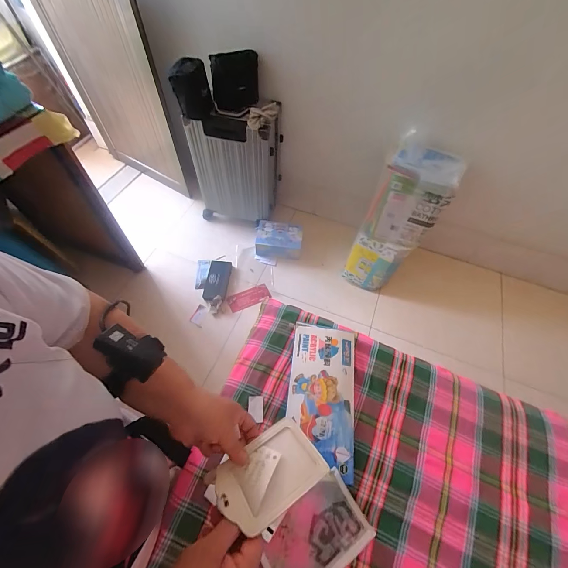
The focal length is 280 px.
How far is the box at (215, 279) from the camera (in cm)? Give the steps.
Edges: (221, 261), (211, 302)
Real size ~ 21.1 cm
Size in the image = sqrt((221 - 211)**2 + (302 - 261)**2) = 42 px
Distance from the camera = focal length * real size / size in the image = 280 * 21.1 / 42 = 140.7 cm
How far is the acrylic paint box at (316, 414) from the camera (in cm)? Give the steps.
Edges: (348, 331), (347, 485)
Real size ~ 34.0 cm
Size in the image = sqrt((348 - 347)**2 + (485 - 331)**2) = 154 px
Distance from the camera = focal length * real size / size in the image = 280 * 34.0 / 154 = 61.8 cm
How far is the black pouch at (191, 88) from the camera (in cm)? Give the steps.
Edges: (183, 57), (199, 120)
Real size ~ 24.8 cm
Size in the image = sqrt((199 - 183)**2 + (120 - 57)**2) = 65 px
Distance from the camera = focal length * real size / size in the image = 280 * 24.8 / 65 = 106.8 cm
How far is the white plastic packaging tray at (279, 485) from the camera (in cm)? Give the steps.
Edges: (221, 514), (310, 441)
Real size ~ 14.4 cm
Size in the image = sqrt((310 - 221)**2 + (514 - 441)**2) = 115 px
Distance from the camera = focal length * real size / size in the image = 280 * 14.4 / 115 = 35.1 cm
